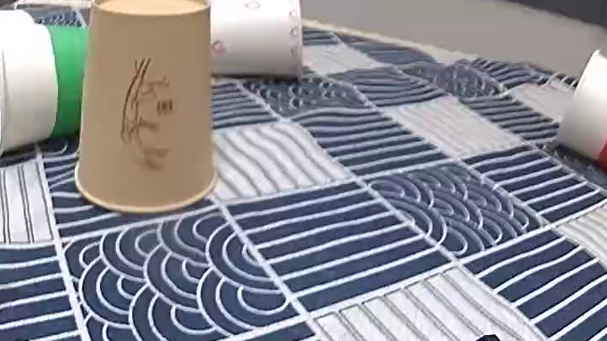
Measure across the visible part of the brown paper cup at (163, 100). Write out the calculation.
Physical span ≈ 5.4 cm
Edges: (82, 100), (210, 100)
Span in the image = 210 - 82 = 128 px
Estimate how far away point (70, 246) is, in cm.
20.1
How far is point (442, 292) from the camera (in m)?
0.19
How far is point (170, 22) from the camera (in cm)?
18.8
